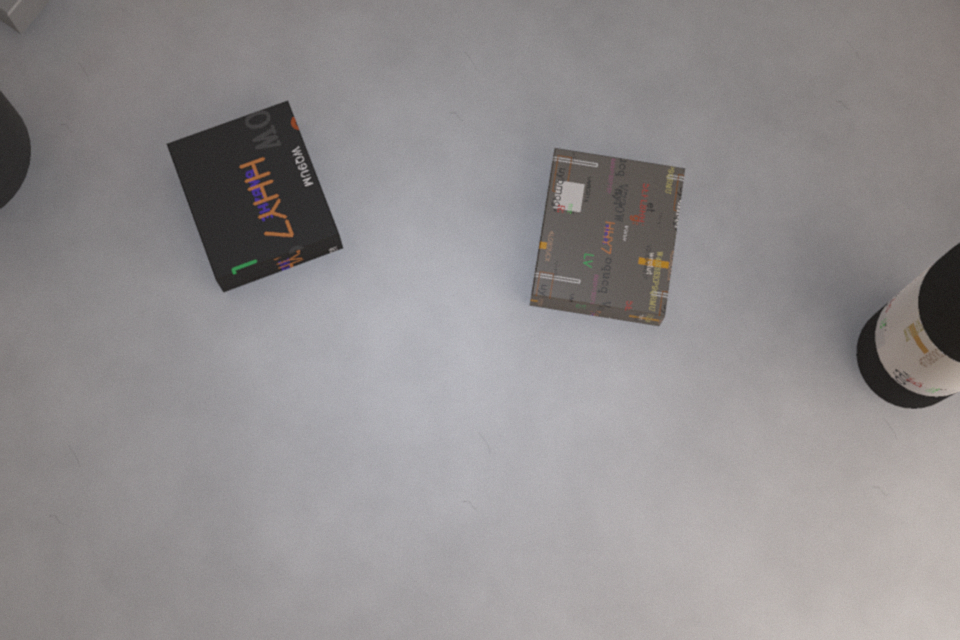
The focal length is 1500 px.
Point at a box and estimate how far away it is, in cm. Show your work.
Position in the image: (254, 196)
Opposite edges: (228, 121), (282, 270)
Size in pixels = sqrt((282 - 228)^2 + (270 - 121)^2) = 158 px
Physical size ≈ 8.8 cm
Depth = focal length * physical size / size in pixels = 1500 * 8.8 / 158 = 83.5 cm
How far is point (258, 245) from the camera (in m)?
0.812
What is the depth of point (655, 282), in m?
0.813
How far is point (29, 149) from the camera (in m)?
0.848
